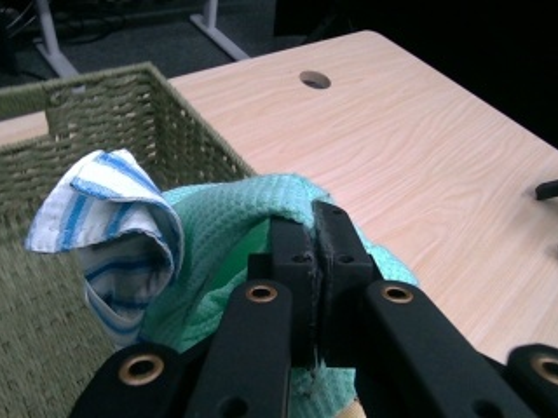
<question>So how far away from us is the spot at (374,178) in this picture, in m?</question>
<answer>Approximately 0.460m.</answer>
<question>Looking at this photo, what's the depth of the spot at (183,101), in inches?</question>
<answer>11.3in.</answer>
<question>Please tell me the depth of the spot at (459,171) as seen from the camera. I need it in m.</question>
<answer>Maybe 0.507m.</answer>
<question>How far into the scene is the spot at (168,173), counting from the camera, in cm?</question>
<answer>Roughly 37.4cm from the viewpoint.</answer>
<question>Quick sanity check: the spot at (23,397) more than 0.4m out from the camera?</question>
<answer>nope</answer>
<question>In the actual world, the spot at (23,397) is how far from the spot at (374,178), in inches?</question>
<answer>Straight line: 15.4in.</answer>
